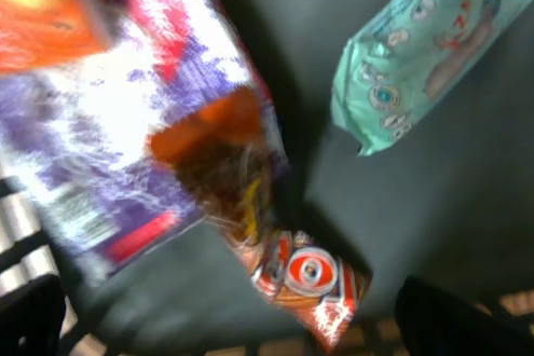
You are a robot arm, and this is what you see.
Q1. Suppose wrapping paper unrolled sideways across the frame reached the teal packet at (413, 51) first and the snack packet at (211, 149) second. Which edge, right or left, did it start at?
A1. Right

Q2. If the snack packet at (211, 149) and the teal packet at (413, 51) were both pushed rightward across the camera's view, which of the teal packet at (413, 51) or the snack packet at (211, 149) would be in the lead?
A2. The teal packet

